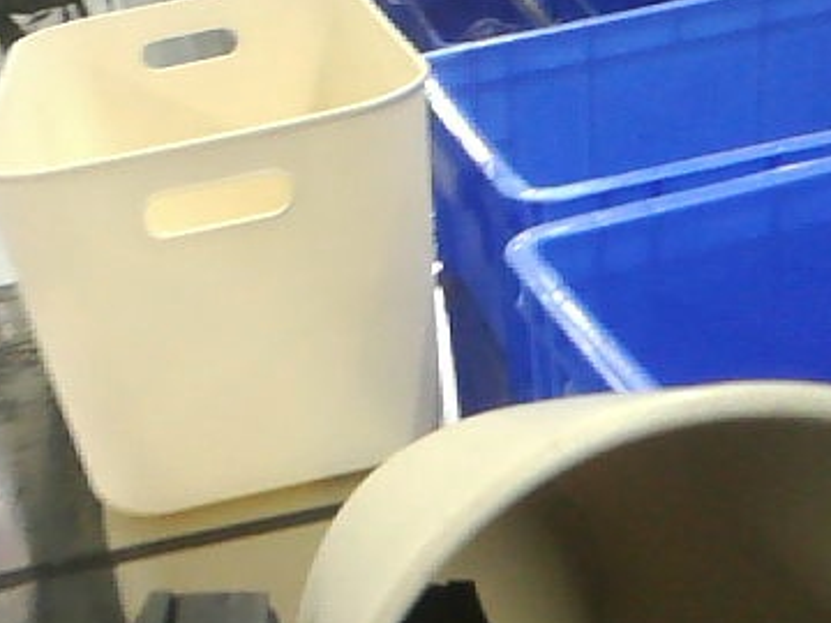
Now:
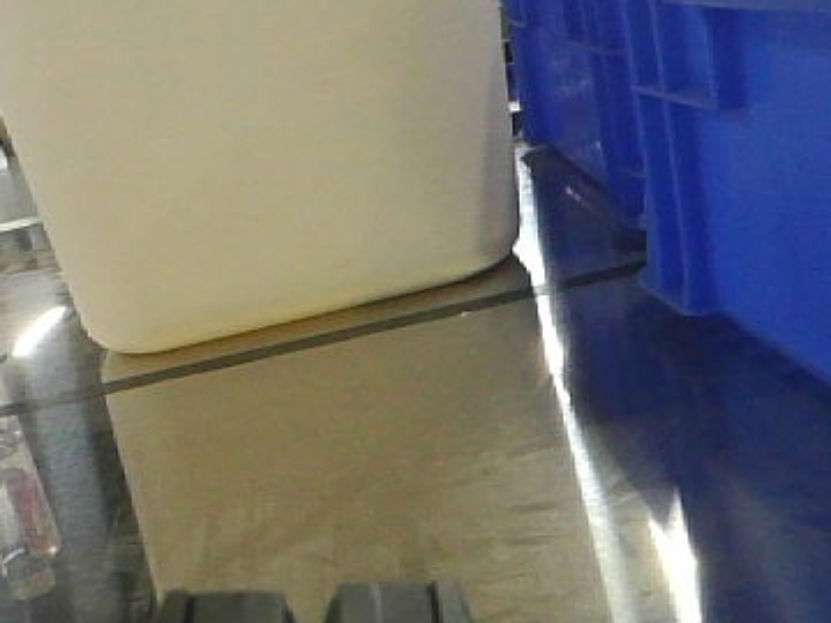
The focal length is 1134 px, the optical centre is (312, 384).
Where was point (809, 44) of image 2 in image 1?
hidden
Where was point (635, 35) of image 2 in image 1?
[541, 366]
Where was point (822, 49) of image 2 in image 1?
hidden
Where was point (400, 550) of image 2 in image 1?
out of view
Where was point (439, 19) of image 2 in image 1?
[392, 296]
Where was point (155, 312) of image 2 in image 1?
[156, 489]
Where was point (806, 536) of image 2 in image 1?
out of view
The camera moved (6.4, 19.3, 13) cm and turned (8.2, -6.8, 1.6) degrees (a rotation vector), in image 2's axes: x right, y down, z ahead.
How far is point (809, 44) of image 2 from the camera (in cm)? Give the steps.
Match in image 1: hidden, so can't triangulate
Estimated depth ≈ 29.8 cm
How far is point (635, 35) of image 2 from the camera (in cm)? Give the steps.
Match in image 1: (541, 366)
Lens distortion: small
Corrected for the turn = (541, 366) rotated by (-8.2, 6.8, -1.6) degrees = (689, 523)
Disparity in y = 523 - 35 = 488 px
Pixels from centre = 523 - 384 = 139 px
Depth = (focal length · move down - pixels from centre · move ahead) / disparity = (1134 · 19.3 - 139 · 13) / 488 = (21886.2 - 1807) / 488 = 20079.2 / 488 = 41.1 cm
